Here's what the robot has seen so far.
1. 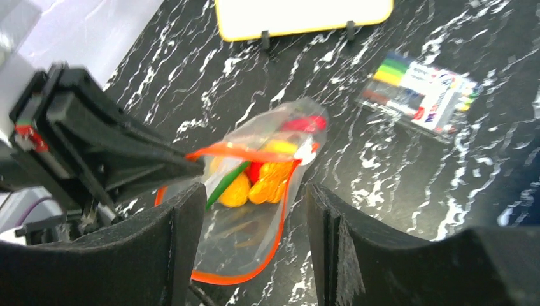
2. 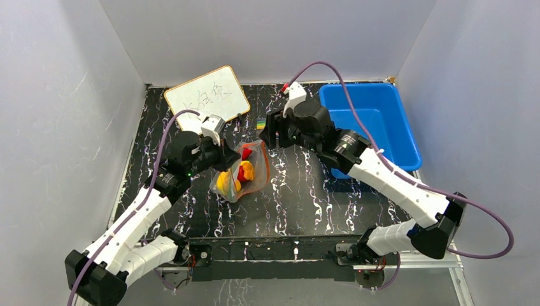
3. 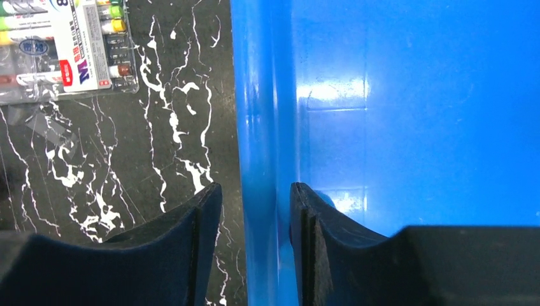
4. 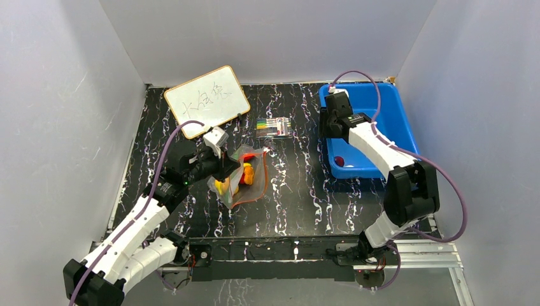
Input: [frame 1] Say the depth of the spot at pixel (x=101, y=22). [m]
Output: About 0.581m
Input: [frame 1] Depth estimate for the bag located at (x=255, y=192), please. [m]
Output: About 0.410m
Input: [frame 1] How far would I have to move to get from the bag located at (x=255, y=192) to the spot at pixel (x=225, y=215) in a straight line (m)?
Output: About 0.086m
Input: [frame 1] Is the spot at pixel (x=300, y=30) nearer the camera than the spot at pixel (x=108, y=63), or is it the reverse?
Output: The spot at pixel (x=300, y=30)
